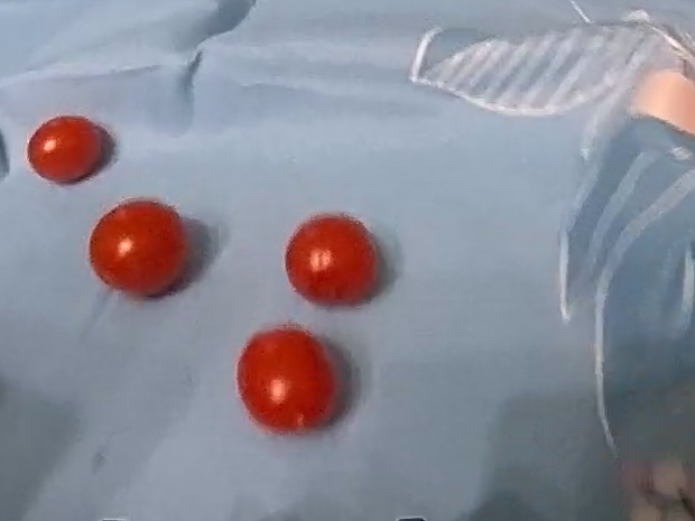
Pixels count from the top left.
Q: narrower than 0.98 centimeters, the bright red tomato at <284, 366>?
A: No
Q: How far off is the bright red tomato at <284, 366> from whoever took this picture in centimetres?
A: 17.0 centimeters
